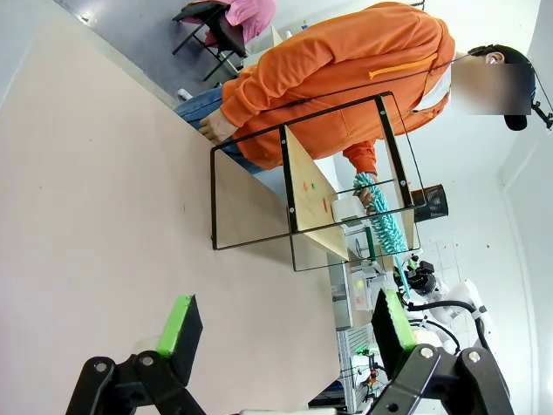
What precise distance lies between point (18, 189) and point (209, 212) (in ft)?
1.177

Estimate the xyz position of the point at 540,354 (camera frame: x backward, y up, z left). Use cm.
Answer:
(-241.7, -165.5, -306.0)

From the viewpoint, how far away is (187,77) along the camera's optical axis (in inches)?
89.93

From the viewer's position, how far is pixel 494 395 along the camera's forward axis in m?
0.066

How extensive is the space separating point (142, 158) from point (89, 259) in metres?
0.186

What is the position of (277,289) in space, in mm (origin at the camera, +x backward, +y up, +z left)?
(-745, -198, -3)

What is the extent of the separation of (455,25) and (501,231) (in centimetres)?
258.0

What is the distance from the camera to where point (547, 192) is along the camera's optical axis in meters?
2.456

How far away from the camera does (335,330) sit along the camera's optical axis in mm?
1105

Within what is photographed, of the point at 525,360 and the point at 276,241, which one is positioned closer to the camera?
the point at 276,241

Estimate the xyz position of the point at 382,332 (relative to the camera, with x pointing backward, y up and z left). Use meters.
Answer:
(-0.121, -0.053, -0.045)

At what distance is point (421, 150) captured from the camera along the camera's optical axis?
10.646ft

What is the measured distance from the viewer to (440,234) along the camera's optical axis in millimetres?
3688

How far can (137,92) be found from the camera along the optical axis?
1.479 ft

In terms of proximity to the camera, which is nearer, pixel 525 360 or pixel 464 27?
pixel 464 27

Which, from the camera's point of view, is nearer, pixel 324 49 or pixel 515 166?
pixel 324 49

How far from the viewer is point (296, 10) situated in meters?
2.290

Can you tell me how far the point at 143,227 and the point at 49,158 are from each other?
0.523ft

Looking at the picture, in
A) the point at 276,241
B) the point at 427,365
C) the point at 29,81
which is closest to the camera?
the point at 427,365

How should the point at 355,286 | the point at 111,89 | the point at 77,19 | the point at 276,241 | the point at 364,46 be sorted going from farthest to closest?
the point at 355,286 → the point at 77,19 → the point at 276,241 → the point at 364,46 → the point at 111,89

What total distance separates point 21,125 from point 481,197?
443.2cm

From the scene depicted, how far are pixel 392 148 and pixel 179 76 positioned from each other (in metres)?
2.145

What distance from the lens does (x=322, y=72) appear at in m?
0.636
